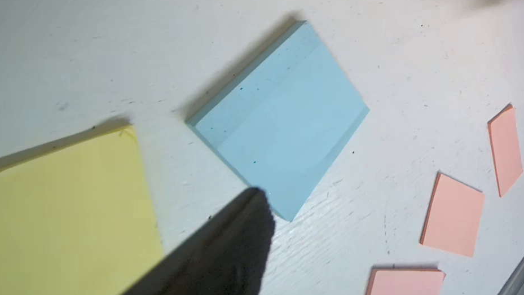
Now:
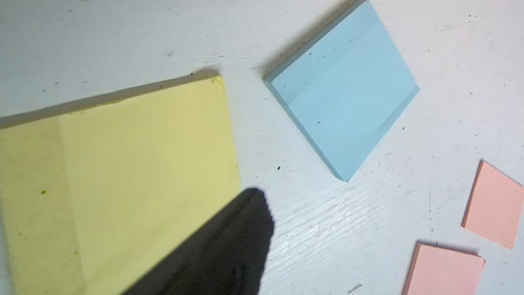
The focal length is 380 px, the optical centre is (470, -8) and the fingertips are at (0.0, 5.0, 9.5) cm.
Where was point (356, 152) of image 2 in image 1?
[301, 186]
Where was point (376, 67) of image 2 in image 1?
[320, 93]
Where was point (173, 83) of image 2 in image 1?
[70, 141]
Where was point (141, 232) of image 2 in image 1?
out of view
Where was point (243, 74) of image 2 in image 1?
[161, 119]
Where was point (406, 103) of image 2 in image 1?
[355, 126]
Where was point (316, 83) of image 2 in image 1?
[250, 119]
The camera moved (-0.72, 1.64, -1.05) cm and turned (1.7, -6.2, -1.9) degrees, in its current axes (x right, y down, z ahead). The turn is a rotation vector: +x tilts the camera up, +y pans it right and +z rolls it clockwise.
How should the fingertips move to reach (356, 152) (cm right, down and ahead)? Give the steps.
Same point in image 1: (301, 186)
Lens distortion: small
Without the rotation = (301, 186) rotated by (-1.7, 6.2, 1.9) degrees = (340, 187)
Shift in y = 187 - 152 = 35 px
Pixels from centre = 187 - (-8) = 195 px
Depth = (focal length * move down - pixels from centre * move ahead) / shift = (380 * 1.64 - 195 * (-1.05)) / 35 = (623.2 - (-204.75)) / 35 = 827.95 / 35 = 23.7 cm
Right of the camera: about -7.1 cm
Down from the camera: about 9.4 cm
From the fingertips = (right, down, depth) - fingertips = (-7.1, 9.4, 23.7) - (0.0, 5.0, 9.5) = (-7.1, 4.4, 14.2) cm
If I closed now, would that point be between the fingertips? no
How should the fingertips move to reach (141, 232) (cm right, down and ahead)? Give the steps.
Same point in image 1: out of view, so can't triangulate
Depth: about 17.2 cm
Right of the camera: about -14.9 cm
Down from the camera: about 10.2 cm
From the fingertips = (right, down, depth) - fingertips = (-14.9, 10.2, 17.2) - (0.0, 5.0, 9.5) = (-14.9, 5.2, 7.7) cm
If I closed now, would that point be between the fingertips? no
